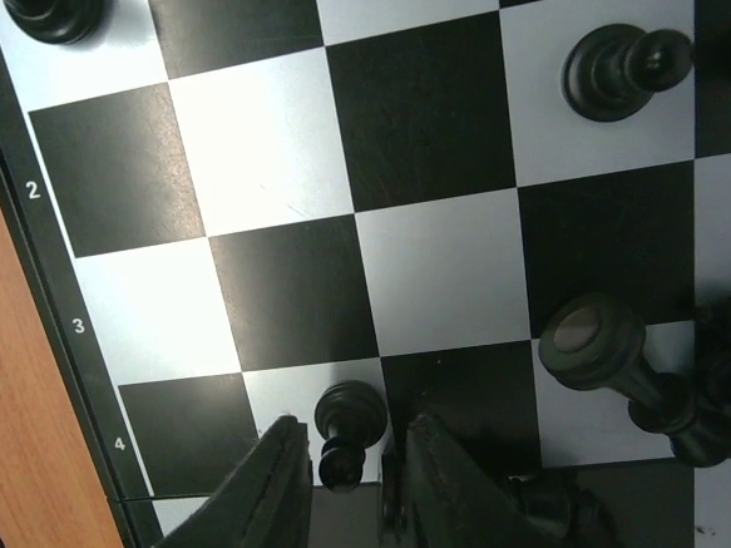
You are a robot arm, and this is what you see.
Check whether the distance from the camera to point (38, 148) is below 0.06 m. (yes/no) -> no
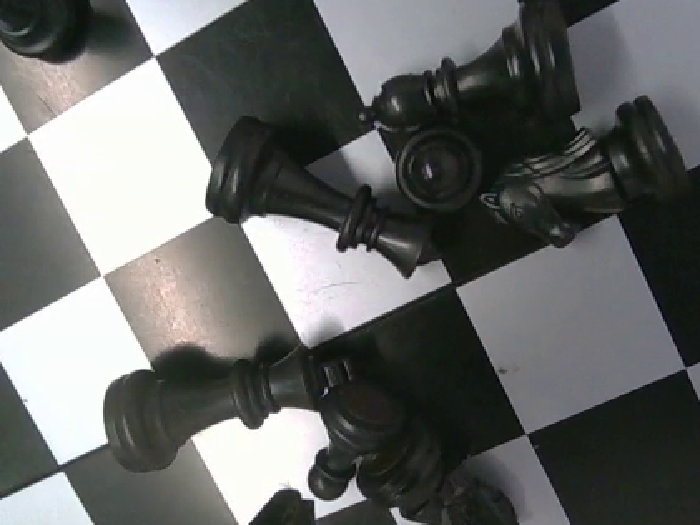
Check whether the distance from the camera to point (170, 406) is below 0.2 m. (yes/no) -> yes
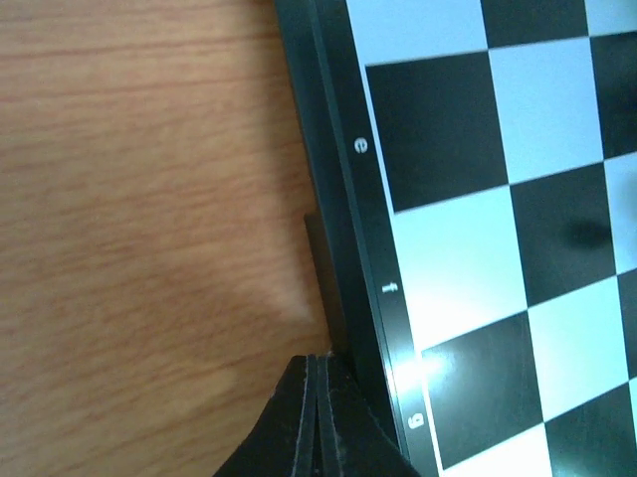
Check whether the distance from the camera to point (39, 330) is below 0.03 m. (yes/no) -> no
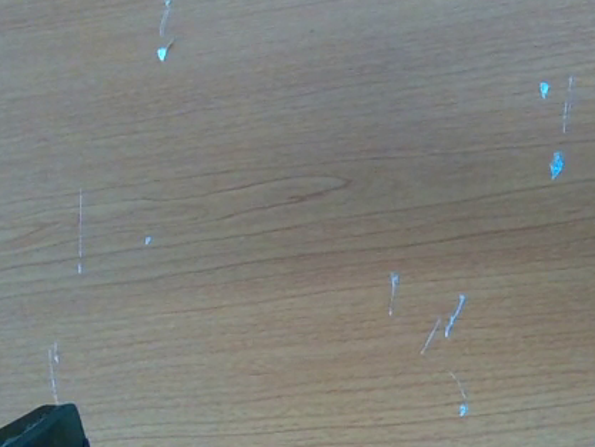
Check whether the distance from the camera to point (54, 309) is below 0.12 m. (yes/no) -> no
